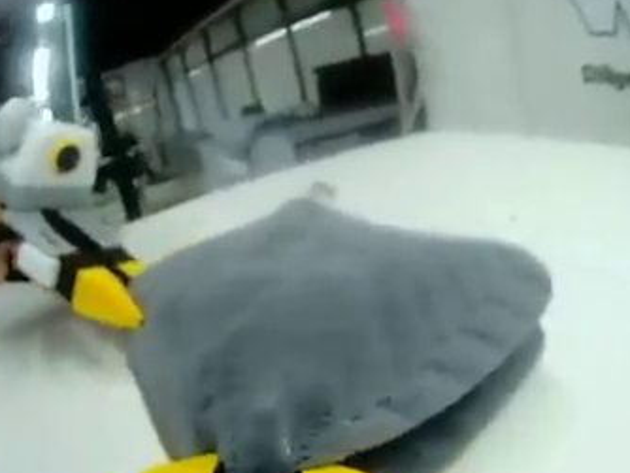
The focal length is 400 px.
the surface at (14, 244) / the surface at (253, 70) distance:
192.3 inches
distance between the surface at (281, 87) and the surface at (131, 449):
184.2 inches
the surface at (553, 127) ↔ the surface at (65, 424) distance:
105.5 inches
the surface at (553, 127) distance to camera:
83.6 inches
